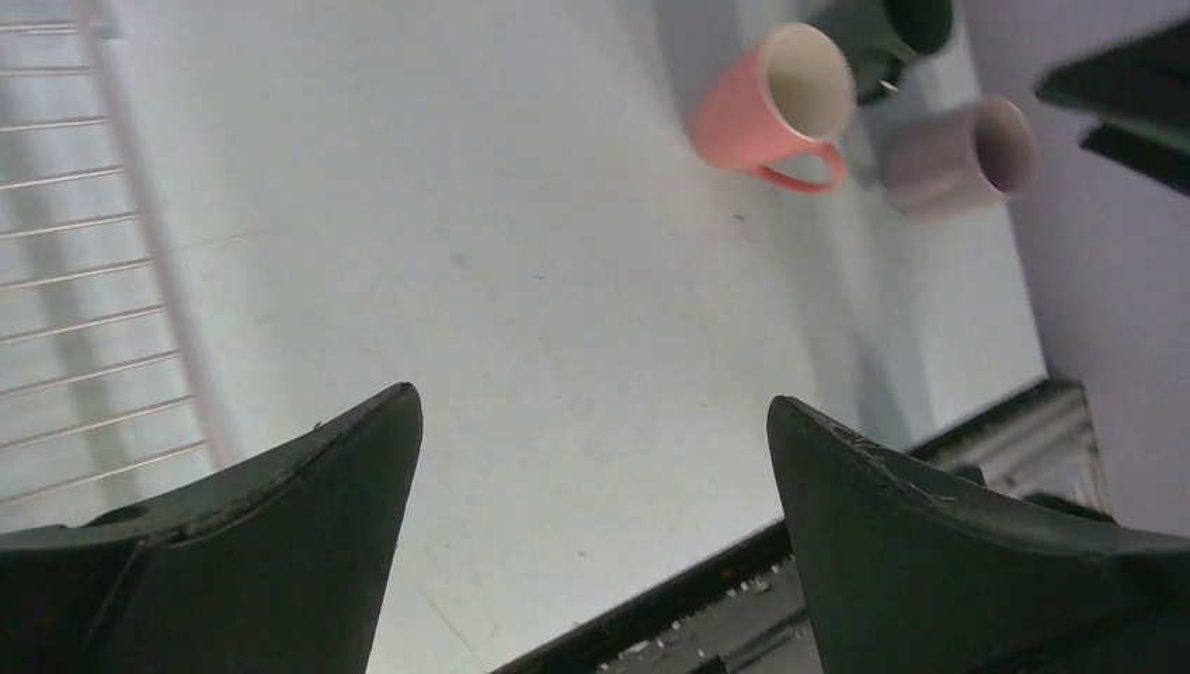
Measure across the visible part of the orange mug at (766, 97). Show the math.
Actual span ≈ 9.7 cm
Endpoints: (717, 82), (849, 122)
Span in pixels = √((849 - 717)² + (122 - 82)²) = 138 px
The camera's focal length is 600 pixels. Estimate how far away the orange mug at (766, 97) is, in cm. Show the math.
Depth = focal length × actual span / span in pixels = 600 × 9.7 / 138 = 42.2 cm
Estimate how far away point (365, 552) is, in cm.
11.7
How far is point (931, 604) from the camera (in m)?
0.077
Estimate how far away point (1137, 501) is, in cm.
67.4
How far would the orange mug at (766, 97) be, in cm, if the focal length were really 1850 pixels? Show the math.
Depth = focal length × actual span / span in pixels = 1850 × 9.7 / 138 = 130.0 cm
